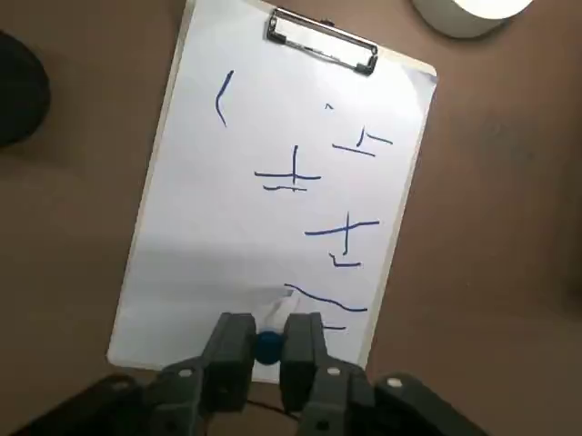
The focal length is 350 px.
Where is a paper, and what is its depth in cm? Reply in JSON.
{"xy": [282, 167], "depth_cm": 29.3}
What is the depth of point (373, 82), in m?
0.30
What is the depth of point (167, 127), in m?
0.27
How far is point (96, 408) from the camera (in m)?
0.08
